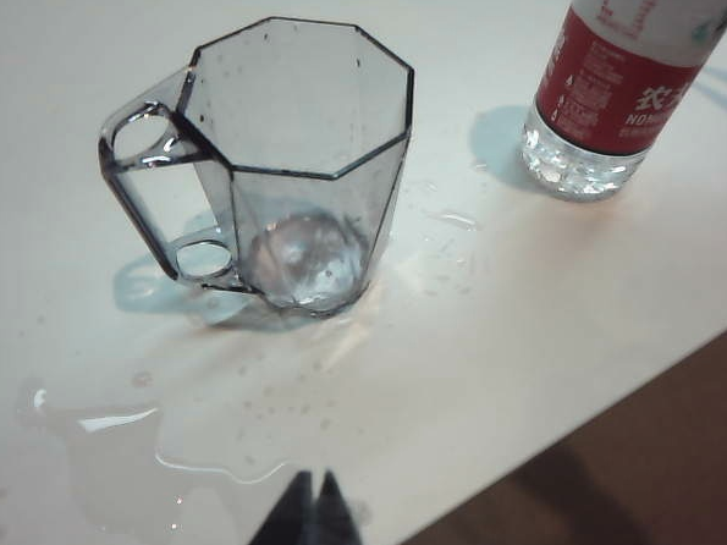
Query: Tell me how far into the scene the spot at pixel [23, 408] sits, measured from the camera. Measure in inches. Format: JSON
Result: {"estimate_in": 8.9}
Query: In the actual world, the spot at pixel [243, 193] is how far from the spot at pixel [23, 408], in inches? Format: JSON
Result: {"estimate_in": 5.4}
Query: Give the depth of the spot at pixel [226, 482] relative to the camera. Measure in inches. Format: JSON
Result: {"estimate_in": 8.4}
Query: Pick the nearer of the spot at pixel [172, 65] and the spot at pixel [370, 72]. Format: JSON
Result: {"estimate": "spot at pixel [370, 72]"}
